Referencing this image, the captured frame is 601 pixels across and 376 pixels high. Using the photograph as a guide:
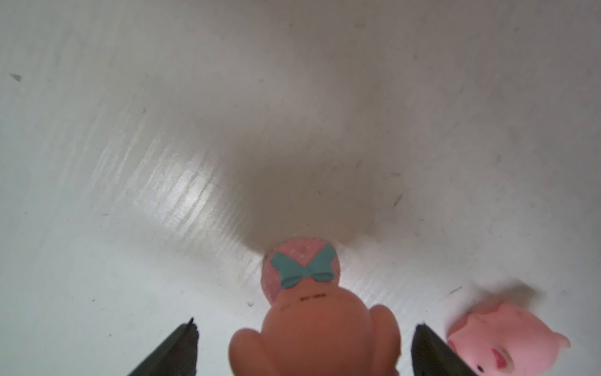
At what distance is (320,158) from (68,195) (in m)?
0.104

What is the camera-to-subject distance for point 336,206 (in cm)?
11.8

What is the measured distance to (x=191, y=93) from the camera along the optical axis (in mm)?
100

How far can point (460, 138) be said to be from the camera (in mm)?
113

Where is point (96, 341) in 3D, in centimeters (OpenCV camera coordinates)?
(-10.0, 7.0, 12.7)

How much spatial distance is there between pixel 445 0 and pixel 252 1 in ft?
0.238

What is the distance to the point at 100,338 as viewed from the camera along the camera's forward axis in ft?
0.417

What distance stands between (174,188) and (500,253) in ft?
0.525

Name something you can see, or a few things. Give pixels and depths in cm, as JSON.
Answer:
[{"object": "peach-pink toy", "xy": [315, 347], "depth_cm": 7.7}, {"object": "pink piglet", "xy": [506, 347], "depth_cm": 12.0}]

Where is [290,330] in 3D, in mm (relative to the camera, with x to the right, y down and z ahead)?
(-3, 41, 79)

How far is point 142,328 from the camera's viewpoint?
0.418ft

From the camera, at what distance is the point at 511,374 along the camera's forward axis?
4.70 inches

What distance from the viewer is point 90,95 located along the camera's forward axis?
0.321ft

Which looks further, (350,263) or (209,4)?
(350,263)

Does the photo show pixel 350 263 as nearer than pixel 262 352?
No

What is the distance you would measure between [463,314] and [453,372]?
0.088 metres

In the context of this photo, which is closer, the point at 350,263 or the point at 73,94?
the point at 73,94

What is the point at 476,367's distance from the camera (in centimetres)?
12.5
